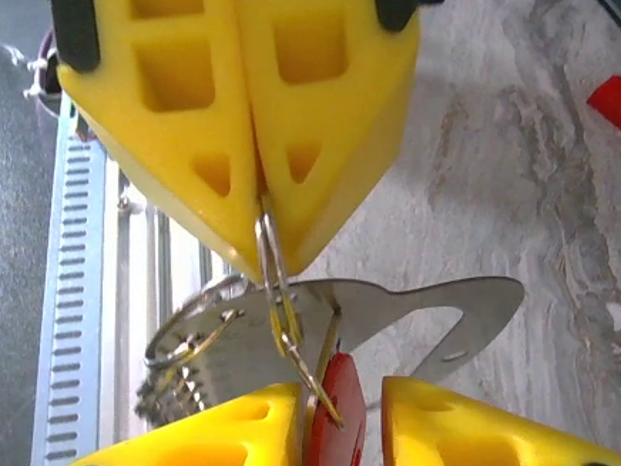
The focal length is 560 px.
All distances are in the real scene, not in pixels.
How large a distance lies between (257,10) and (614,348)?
16.78 inches

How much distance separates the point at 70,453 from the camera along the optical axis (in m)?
0.367

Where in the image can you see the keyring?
(285, 317)

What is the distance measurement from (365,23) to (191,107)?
3.0 centimetres

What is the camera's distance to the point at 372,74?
7.5cm

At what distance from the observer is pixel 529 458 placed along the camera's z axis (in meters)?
0.069

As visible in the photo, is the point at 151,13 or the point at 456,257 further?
the point at 456,257

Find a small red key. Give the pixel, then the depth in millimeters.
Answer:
(338,452), 106 millimeters

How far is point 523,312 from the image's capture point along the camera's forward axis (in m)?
0.419

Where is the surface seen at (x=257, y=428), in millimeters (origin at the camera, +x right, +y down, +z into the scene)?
(-7, 26, 76)

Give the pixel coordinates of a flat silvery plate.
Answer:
(484,304)

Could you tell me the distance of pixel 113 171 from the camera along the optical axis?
1.477ft

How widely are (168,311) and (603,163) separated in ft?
1.269

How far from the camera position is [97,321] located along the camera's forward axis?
1.317 feet

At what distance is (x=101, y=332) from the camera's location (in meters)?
0.398

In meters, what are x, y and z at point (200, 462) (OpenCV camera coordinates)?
(-0.014, 0.030, 0.076)

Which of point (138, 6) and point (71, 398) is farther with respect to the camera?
point (71, 398)

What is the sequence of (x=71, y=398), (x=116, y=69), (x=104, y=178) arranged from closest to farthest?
(x=116, y=69)
(x=71, y=398)
(x=104, y=178)

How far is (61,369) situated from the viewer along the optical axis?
38.8 cm

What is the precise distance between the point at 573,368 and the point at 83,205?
15.27 inches
